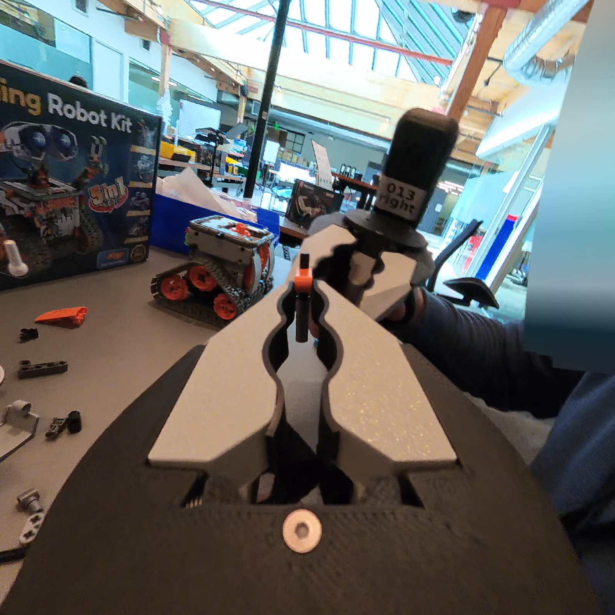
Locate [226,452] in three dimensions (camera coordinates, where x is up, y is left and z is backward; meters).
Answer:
(-0.031, 0.017, -0.063)

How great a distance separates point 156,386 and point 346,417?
4.9 centimetres

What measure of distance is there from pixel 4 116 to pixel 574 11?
3806mm

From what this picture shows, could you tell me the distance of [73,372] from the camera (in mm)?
271

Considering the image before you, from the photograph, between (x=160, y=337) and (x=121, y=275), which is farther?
(x=121, y=275)

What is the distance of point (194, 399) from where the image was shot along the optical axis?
7.5cm

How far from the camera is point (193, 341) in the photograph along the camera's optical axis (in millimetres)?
366

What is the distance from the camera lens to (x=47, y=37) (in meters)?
5.069

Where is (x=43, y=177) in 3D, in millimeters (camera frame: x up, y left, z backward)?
(141, 290, -341)

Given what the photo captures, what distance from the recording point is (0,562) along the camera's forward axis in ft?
0.487

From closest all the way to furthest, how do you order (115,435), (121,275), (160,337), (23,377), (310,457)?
(115,435) < (310,457) < (23,377) < (160,337) < (121,275)

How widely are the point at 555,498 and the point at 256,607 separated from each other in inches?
12.52

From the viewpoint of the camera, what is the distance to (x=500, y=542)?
0.050 metres

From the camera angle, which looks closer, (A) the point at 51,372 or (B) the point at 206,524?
(B) the point at 206,524

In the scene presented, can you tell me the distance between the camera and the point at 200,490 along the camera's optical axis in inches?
2.32

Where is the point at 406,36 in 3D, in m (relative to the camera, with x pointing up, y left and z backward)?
(4.102, -1.498, -4.856)

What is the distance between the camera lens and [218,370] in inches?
3.32

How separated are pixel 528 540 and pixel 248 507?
0.154 ft

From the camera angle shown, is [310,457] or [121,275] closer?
[310,457]

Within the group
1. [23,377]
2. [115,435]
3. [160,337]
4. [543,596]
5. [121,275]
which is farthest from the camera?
[121,275]

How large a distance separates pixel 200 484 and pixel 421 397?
5.4cm

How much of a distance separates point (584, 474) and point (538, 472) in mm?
50

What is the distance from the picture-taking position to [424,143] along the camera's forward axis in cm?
22.7
